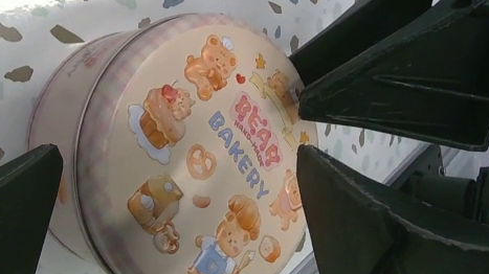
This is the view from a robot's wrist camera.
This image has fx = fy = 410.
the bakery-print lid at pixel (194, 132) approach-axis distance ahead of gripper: 2.0 centimeters
